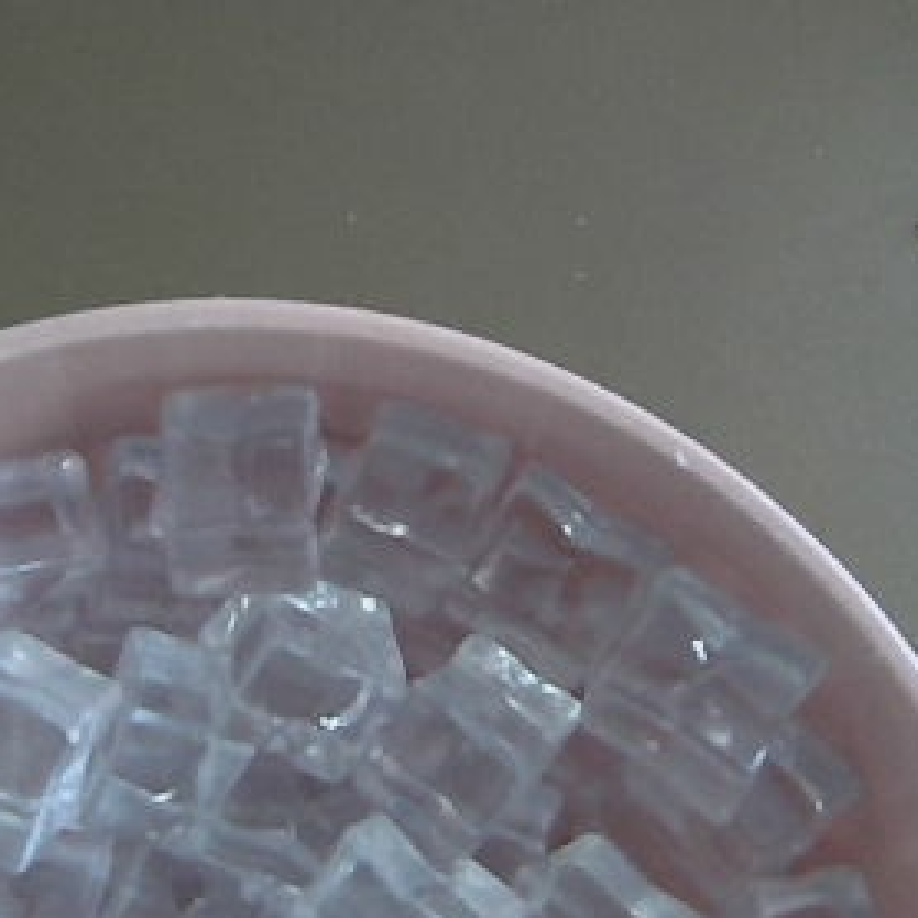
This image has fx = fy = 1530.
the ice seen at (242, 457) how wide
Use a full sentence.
The true width of the ice seen at (242, 457) is 23 mm.

